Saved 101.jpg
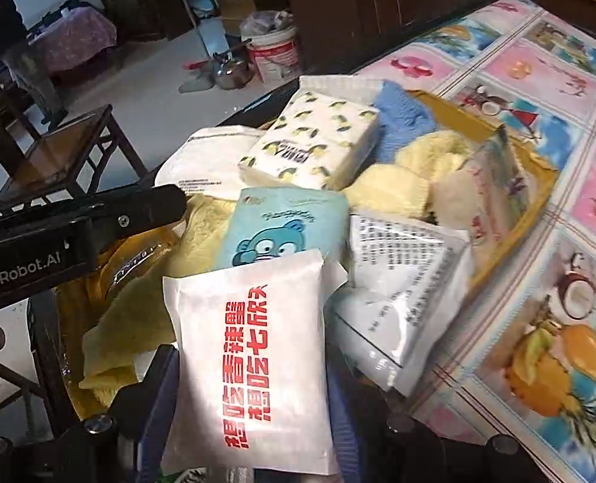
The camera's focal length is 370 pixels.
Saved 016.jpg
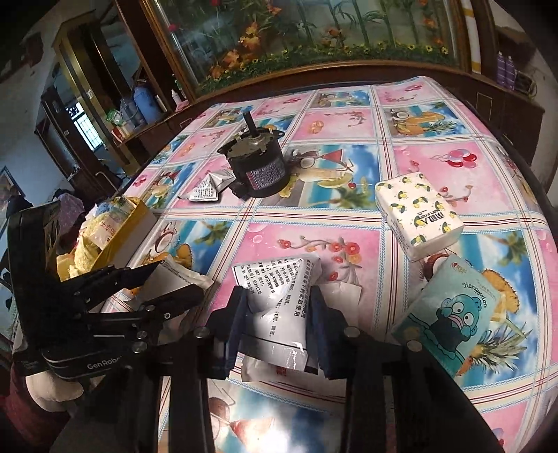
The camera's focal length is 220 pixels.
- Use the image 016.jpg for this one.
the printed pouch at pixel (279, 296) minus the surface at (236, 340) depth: 37 millimetres
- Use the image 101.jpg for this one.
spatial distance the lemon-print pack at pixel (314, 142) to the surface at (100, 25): 3565 millimetres
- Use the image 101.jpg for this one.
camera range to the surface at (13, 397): 893 millimetres
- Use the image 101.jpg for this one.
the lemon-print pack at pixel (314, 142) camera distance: 191 millimetres
